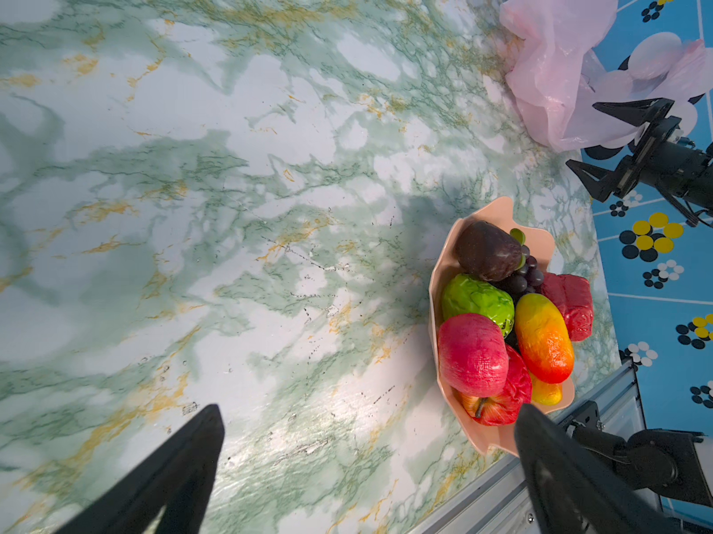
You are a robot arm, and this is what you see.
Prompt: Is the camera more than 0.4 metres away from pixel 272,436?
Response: no

